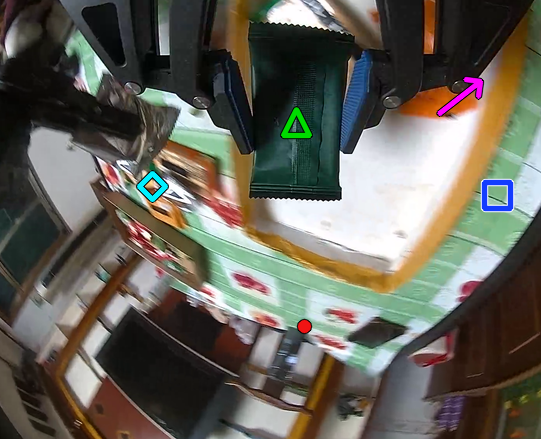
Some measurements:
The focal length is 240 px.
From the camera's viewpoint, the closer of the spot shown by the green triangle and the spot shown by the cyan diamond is the spot shown by the green triangle.
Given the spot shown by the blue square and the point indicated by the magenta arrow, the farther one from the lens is the spot shown by the blue square.
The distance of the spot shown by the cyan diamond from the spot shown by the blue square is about 46.7 centimetres.
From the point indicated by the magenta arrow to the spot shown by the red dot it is 58.2 centimetres.
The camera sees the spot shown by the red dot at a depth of 54.6 centimetres.
